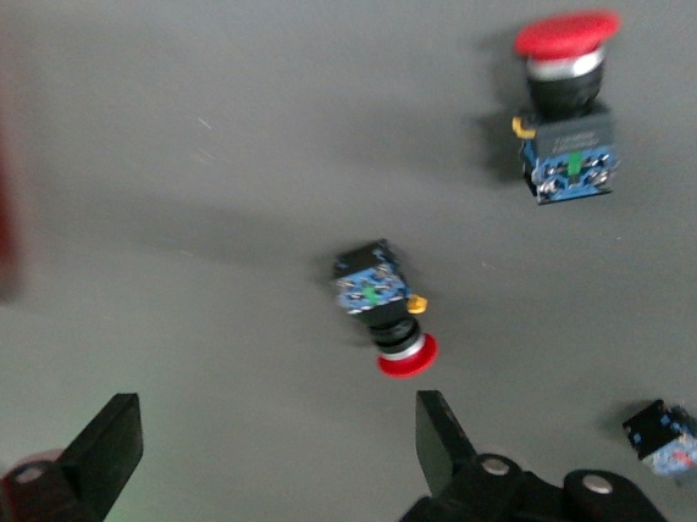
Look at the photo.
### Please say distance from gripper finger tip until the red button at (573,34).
0.198 m.

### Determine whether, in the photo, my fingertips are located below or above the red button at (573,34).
Below.

